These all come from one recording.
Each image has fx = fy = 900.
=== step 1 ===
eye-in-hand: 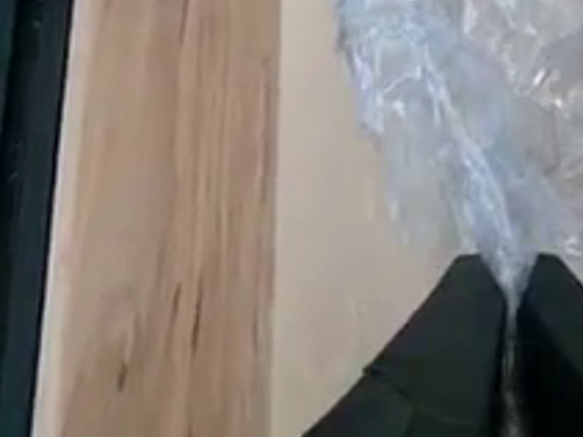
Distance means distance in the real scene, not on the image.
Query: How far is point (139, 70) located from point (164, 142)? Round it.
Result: 2 cm
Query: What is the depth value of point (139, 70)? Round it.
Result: 22 cm
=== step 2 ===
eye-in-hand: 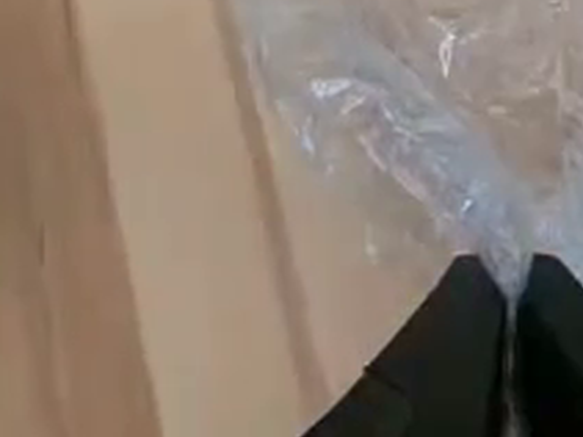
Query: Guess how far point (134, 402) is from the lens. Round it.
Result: 24 cm
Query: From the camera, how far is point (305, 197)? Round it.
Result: 24 cm
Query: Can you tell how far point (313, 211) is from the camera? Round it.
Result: 24 cm
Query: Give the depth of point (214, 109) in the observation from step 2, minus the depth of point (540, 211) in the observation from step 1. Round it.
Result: 6 cm
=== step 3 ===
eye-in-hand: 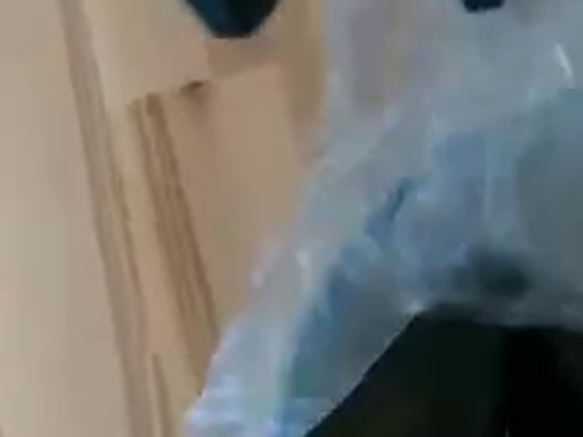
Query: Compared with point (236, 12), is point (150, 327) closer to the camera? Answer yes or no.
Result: No
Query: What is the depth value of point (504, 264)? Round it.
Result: 10 cm
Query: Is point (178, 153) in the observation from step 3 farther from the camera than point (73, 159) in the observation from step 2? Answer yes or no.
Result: No
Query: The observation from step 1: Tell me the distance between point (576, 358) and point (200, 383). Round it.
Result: 14 cm
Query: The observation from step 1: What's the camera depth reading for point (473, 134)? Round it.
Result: 19 cm
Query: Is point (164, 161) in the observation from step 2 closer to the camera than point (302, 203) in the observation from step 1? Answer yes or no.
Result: No
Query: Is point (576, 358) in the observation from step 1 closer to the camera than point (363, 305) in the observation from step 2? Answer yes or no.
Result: Yes
